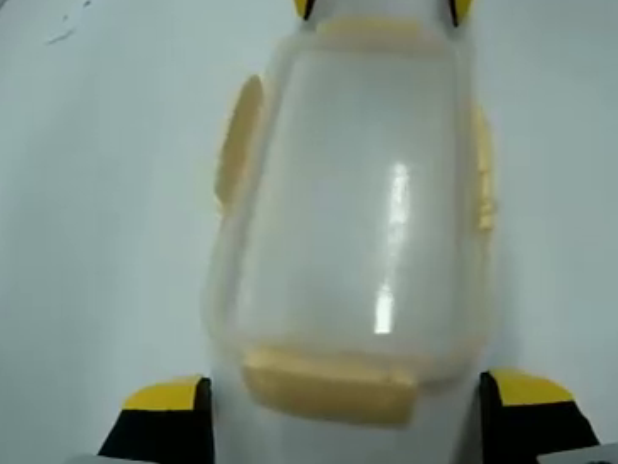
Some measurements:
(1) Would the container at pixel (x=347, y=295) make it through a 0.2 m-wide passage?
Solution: Yes.
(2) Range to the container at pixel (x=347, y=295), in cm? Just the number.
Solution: 14.3
